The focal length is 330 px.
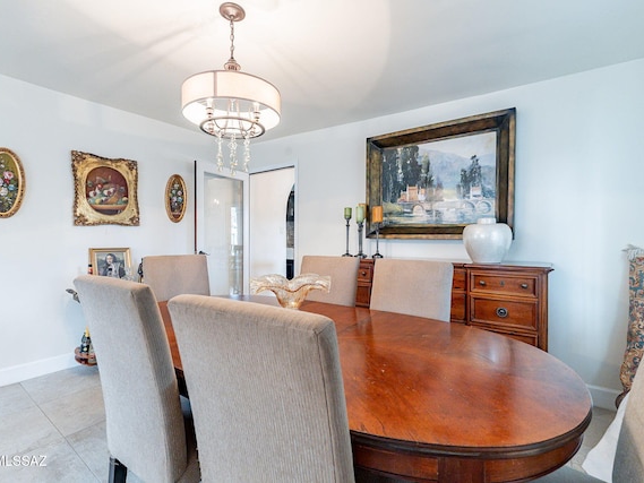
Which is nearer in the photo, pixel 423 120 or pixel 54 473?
pixel 54 473

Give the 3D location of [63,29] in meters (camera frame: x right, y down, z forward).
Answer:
(-1.53, -1.25, 1.88)

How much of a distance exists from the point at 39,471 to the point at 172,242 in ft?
7.79

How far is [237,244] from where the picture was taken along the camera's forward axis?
4.29 meters

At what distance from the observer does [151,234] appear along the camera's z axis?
3454mm

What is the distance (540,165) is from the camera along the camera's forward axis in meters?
2.61

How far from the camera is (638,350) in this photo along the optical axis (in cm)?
206

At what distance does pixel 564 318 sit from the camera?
8.28 ft

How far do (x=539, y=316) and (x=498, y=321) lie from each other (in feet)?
0.80

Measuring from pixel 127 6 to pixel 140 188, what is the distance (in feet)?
6.65

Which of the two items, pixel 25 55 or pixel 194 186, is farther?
pixel 194 186

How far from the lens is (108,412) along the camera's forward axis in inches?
47.8

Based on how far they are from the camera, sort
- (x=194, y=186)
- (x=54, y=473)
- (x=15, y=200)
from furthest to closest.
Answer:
(x=194, y=186)
(x=15, y=200)
(x=54, y=473)

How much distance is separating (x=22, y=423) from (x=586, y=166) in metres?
4.19

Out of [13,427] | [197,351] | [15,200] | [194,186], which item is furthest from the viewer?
[194,186]

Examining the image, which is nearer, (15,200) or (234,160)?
(234,160)

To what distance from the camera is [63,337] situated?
2.85 metres

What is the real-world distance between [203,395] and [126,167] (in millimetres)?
3145

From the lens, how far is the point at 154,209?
3.48m

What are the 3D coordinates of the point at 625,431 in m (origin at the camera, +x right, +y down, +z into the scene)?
(0.78, 0.49, 0.87)

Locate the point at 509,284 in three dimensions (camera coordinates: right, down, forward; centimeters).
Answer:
(128, 30, 230)

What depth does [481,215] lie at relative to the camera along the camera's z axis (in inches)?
109

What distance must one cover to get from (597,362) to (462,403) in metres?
2.29
